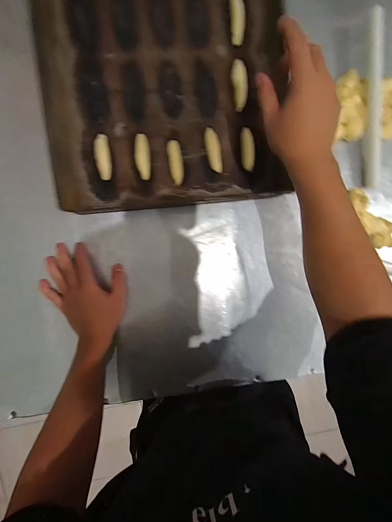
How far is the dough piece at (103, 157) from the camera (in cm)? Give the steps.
Edge pixels: (99, 134), (105, 180)
Physical size ~ 7.8 cm
Apparent size = sqrt((105 - 99)**2 + (180 - 134)**2) = 46 px
Focal length ~ 230 px
Distance = focal length * physical size / apparent size = 230 * 7.8 / 46 = 39.0 cm
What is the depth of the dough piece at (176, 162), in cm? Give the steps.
Edge pixels: (172, 140), (179, 185)
Physical size ~ 7.9 cm
Apparent size = sqrt((179 - 172)**2 + (185 - 140)**2) = 46 px
Distance = focal length * physical size / apparent size = 230 * 7.9 / 46 = 39.5 cm
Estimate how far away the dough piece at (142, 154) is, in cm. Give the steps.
Edge pixels: (141, 133), (143, 180)
Physical size ~ 7.8 cm
Apparent size = sqrt((143 - 141)**2 + (180 - 133)**2) = 47 px
Distance = focal length * physical size / apparent size = 230 * 7.8 / 47 = 38.2 cm
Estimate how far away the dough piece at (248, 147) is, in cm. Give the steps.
Edge pixels: (247, 128), (248, 171)
Physical size ~ 7.6 cm
Apparent size = sqrt((248 - 247)**2 + (171 - 128)**2) = 43 px
Distance = focal length * physical size / apparent size = 230 * 7.6 / 43 = 40.7 cm
